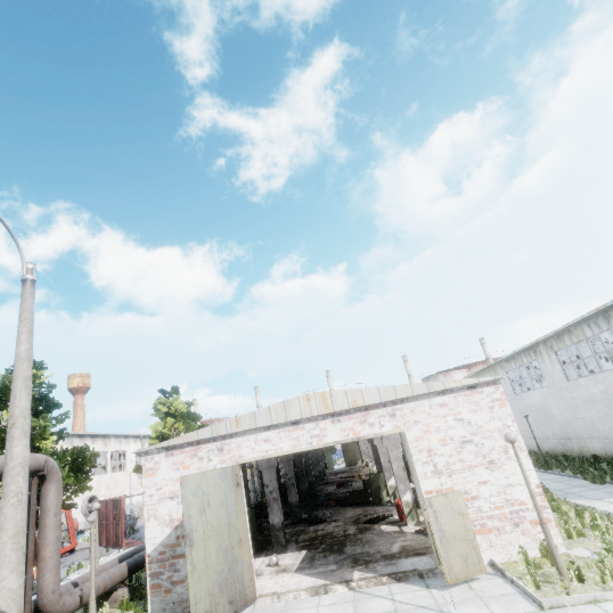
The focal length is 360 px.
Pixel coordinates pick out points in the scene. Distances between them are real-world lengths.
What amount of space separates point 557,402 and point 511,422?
1879 cm

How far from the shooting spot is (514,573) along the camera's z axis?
388 inches

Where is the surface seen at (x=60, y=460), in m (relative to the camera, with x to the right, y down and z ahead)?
(-9.08, 5.73, 12.73)

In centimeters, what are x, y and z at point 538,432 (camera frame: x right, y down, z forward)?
(1839, 1018, 3019)

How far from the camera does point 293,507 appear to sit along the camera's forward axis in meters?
21.8

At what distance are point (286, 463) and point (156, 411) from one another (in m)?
10.4

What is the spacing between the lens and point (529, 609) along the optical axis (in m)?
8.02

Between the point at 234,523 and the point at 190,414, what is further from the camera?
the point at 190,414

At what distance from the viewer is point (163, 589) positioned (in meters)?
11.1

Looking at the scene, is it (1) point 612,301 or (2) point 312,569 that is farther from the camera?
(1) point 612,301

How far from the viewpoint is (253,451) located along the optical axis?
40.4 ft

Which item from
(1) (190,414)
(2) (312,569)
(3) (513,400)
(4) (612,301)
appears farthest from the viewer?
(3) (513,400)

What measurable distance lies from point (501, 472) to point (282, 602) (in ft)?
25.2

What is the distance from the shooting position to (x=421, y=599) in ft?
30.3

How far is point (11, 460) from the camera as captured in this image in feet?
20.4

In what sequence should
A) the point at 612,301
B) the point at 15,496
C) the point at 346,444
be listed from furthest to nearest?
the point at 346,444, the point at 612,301, the point at 15,496

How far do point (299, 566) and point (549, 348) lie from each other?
22458mm

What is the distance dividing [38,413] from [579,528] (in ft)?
61.7

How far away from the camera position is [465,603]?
8.71 m

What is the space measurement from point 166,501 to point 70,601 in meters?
3.56

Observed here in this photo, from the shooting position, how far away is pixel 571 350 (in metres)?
41.8

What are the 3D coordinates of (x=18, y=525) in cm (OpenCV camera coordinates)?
(-501, 383, 592)
